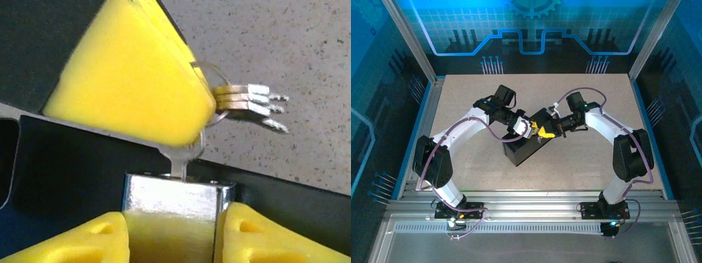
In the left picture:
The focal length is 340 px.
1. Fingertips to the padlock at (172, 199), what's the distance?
1.1 cm
